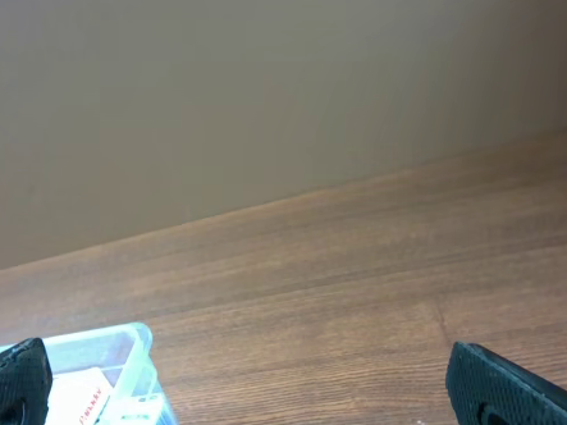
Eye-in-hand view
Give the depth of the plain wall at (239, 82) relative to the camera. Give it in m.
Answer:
It's roughly 0.552m from the lens.
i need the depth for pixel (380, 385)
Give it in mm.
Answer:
302mm.
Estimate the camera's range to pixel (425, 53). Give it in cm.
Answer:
The camera is 53.8cm from pixel (425, 53).
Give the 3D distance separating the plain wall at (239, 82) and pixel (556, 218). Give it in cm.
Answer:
It comes to 39.5cm.
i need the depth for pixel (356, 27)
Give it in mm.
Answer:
522mm from the camera.
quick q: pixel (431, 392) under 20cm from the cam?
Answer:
No.
